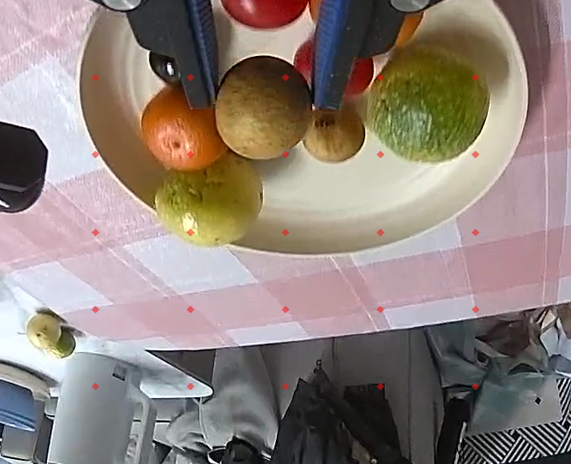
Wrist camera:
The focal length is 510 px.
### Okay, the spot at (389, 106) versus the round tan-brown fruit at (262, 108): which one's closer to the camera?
round tan-brown fruit at (262, 108)

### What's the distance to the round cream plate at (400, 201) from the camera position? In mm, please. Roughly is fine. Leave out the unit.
323

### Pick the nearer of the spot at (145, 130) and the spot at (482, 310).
spot at (145, 130)

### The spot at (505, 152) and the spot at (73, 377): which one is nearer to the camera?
spot at (505, 152)

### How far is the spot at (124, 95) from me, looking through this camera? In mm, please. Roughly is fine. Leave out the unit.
265

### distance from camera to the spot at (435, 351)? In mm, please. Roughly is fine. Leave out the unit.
1547

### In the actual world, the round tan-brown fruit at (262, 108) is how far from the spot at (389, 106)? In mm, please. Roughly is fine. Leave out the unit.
120

